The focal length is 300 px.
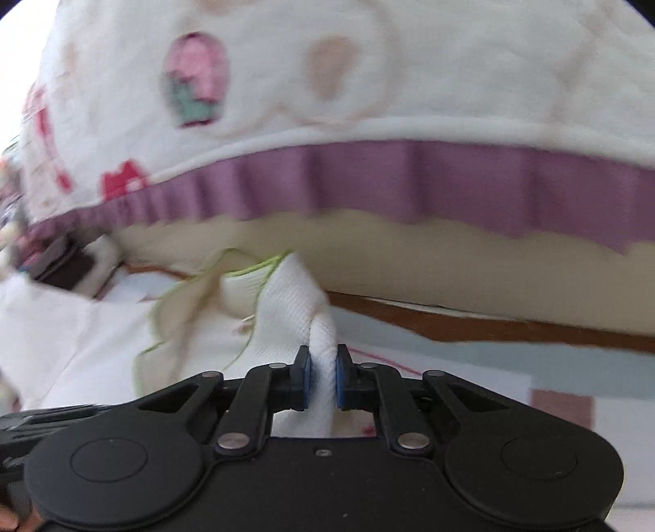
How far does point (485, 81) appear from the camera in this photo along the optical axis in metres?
0.094

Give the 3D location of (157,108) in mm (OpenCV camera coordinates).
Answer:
(-133, -144, 189)

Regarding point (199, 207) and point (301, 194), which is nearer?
point (301, 194)

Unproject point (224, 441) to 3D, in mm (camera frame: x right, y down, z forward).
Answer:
(-21, 32, 56)

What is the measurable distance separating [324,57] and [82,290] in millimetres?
529

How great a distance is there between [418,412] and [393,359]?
125 mm

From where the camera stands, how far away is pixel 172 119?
192 mm

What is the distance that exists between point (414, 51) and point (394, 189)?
0.074 metres

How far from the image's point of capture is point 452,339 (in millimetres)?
185

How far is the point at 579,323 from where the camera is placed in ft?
0.492

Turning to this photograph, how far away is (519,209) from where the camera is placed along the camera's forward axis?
0.123 m

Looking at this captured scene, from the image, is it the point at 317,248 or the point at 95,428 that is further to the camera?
the point at 317,248

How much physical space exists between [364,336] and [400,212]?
9.1 cm

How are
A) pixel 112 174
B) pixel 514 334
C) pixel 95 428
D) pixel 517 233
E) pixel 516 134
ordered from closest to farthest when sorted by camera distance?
pixel 95 428 < pixel 516 134 < pixel 517 233 < pixel 514 334 < pixel 112 174

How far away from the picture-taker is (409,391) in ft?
0.273

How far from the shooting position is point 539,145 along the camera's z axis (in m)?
0.099

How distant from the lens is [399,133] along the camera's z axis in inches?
5.20

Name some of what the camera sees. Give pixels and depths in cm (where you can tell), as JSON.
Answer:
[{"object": "brown strip", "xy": [491, 323], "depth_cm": 18.1}, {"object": "white garment", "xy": [295, 303]}]
